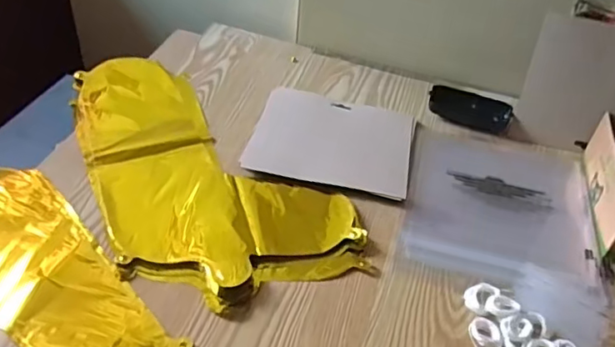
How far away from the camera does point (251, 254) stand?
0.565 meters

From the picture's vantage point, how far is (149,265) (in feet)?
1.815

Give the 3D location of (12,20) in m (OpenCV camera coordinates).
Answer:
(-0.629, -0.325, 1.204)

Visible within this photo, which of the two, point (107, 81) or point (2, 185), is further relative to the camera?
point (107, 81)

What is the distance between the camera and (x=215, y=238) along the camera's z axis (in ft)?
1.892

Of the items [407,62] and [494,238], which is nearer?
[494,238]

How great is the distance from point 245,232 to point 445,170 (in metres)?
0.268

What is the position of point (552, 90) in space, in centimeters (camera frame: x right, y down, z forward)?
(31.9, -10.8, 73.6)

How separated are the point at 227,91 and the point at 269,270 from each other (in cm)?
31.9

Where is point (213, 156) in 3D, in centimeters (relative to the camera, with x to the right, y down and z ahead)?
(-11.3, -2.1, 68.0)

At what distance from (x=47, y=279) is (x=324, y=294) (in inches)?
10.29

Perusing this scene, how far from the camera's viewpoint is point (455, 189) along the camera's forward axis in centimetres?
67.6

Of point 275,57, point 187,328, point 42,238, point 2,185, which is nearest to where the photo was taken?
point 187,328

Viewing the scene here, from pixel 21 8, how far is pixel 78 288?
92.3 centimetres

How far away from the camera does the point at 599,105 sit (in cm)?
72.2

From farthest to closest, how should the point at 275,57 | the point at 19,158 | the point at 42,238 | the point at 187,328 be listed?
the point at 275,57, the point at 19,158, the point at 42,238, the point at 187,328

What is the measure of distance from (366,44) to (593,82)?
0.291 m

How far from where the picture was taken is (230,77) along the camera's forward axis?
0.818 m

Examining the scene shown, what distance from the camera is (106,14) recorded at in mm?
1138

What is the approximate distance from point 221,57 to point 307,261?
1.338 ft

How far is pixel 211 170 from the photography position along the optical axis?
66.2 cm

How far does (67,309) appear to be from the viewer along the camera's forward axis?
506mm

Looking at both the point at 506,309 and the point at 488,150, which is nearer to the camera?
the point at 506,309
